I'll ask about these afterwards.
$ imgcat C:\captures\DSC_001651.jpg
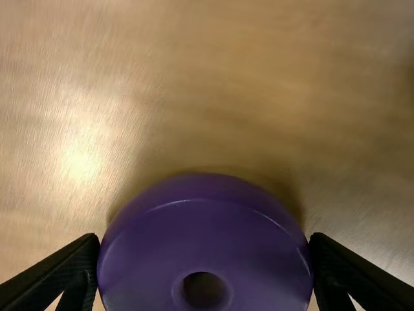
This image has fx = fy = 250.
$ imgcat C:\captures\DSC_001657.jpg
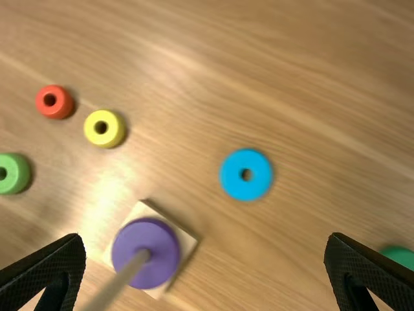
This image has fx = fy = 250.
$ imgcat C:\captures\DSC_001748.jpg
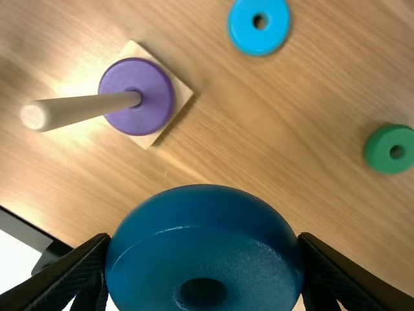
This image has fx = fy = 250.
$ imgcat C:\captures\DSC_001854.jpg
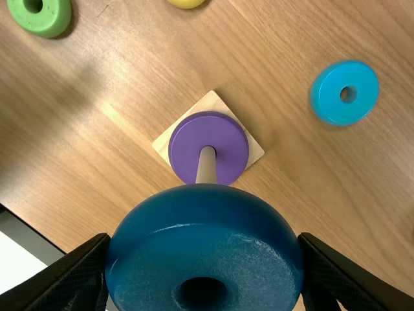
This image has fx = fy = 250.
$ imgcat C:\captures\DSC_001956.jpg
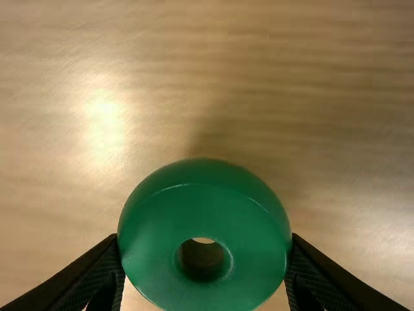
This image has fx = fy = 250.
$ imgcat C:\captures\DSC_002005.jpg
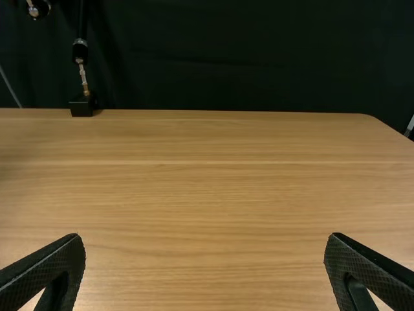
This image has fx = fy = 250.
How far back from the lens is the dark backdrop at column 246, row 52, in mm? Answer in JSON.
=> {"answer_mm": 655}
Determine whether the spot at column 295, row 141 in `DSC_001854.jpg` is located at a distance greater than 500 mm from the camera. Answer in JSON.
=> {"answer": false}
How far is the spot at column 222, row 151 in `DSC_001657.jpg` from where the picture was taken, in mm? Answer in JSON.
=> {"answer_mm": 316}
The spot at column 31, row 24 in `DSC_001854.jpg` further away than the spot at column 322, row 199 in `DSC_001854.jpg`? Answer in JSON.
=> {"answer": false}
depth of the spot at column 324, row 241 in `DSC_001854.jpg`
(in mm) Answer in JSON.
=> {"answer_mm": 304}
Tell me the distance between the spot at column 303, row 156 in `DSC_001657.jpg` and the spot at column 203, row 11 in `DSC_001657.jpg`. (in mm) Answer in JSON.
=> {"answer_mm": 229}
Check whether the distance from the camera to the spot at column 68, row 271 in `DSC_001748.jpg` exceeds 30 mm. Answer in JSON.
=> {"answer": true}
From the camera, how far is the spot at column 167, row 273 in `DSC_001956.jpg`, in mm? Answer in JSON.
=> {"answer_mm": 82}
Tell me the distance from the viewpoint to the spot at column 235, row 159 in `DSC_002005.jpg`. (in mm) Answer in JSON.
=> {"answer_mm": 433}
